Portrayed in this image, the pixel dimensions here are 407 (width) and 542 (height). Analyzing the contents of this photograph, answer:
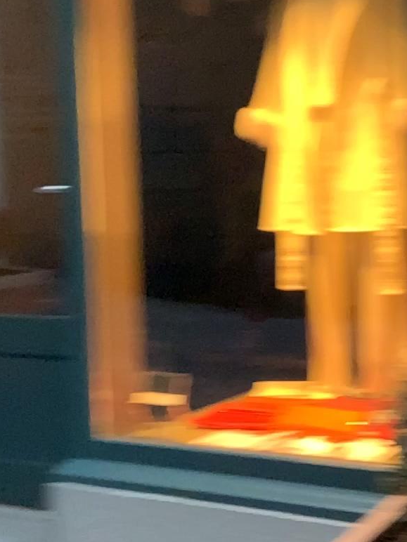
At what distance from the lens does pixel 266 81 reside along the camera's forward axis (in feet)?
10.8

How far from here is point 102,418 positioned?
10.1 feet

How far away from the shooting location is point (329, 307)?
123 inches

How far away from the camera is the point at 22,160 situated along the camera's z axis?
9.70ft

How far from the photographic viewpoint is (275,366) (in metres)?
3.16

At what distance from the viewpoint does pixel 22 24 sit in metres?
2.93

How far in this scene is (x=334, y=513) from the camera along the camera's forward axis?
2.58 meters

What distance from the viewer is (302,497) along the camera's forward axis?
104 inches
